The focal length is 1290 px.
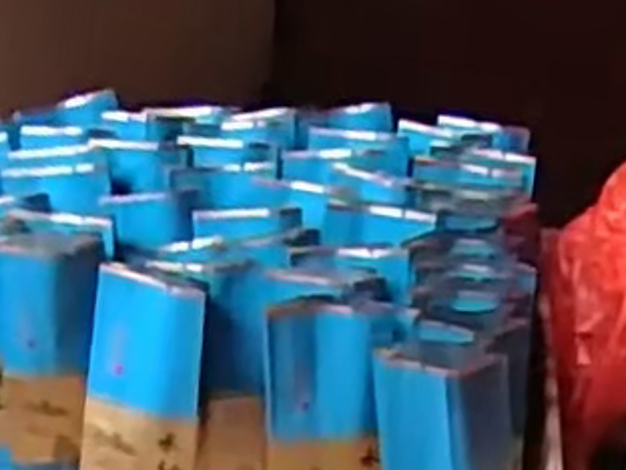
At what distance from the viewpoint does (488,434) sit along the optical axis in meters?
0.518

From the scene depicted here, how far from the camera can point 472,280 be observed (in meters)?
0.561

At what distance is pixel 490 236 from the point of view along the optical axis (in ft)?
1.907

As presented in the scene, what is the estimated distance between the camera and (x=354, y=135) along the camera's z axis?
26.27 inches

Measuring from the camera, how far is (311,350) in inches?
21.52

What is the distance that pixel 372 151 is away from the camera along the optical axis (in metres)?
0.652

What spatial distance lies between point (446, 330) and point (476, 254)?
58 millimetres

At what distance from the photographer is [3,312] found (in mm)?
581

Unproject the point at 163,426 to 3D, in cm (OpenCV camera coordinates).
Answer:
(-6.6, 8.5, 56.5)

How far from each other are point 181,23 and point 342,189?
10.82 inches

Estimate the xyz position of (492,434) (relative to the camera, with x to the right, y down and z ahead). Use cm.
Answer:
(7.3, 8.1, 51.8)

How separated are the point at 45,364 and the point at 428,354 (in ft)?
0.583

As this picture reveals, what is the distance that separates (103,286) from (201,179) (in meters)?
0.095

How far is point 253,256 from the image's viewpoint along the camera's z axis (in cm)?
58.6

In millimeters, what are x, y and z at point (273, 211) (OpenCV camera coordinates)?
(-19, -11, 619)

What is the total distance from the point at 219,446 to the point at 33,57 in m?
0.344

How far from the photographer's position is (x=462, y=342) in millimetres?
524

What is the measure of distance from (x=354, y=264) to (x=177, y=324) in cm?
8.4
